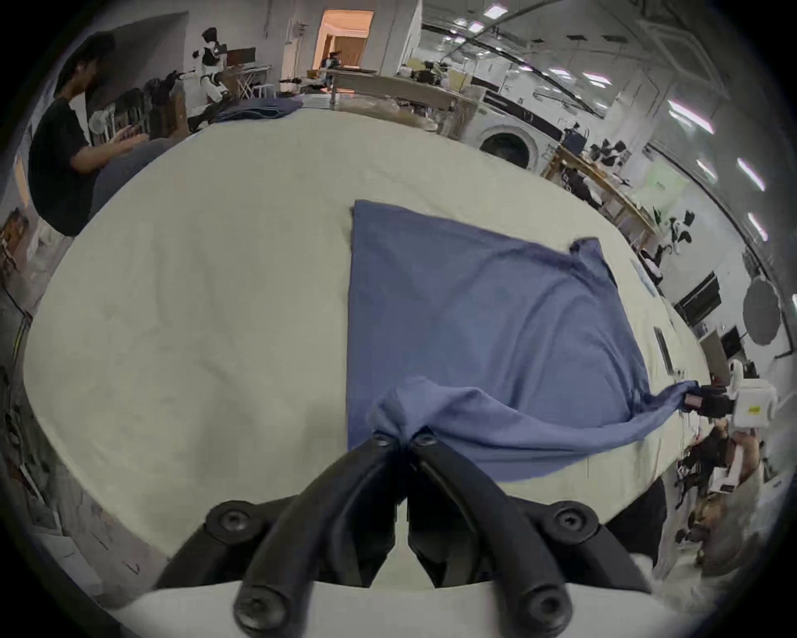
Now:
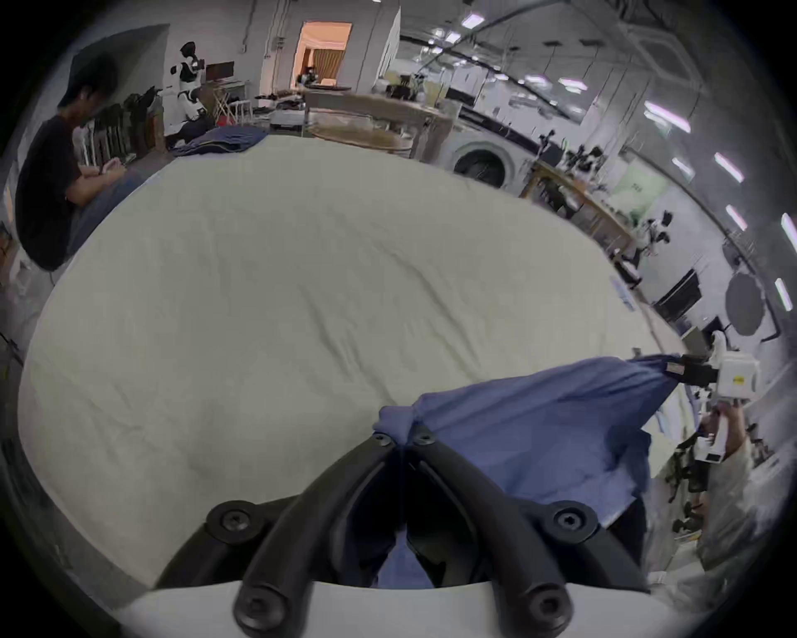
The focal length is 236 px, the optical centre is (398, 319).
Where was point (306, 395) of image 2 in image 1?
[340, 301]
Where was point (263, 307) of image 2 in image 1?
[302, 228]
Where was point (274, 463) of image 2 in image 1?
[298, 365]
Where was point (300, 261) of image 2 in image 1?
[339, 198]
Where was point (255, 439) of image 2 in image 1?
[281, 339]
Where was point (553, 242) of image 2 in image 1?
[576, 219]
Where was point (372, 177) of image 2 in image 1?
[403, 144]
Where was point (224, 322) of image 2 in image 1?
[263, 238]
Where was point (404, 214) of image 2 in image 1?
[434, 175]
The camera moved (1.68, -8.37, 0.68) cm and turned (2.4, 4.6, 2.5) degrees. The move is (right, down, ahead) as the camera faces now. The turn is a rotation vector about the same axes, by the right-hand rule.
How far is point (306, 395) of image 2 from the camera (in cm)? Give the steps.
Match in image 1: (340, 301)
Lens distortion: too large to triangulate
Depth by eye ≈ 22.4 cm
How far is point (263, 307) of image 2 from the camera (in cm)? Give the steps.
Match in image 1: (302, 228)
Lens distortion: too large to triangulate
Depth by eye ≈ 25.9 cm
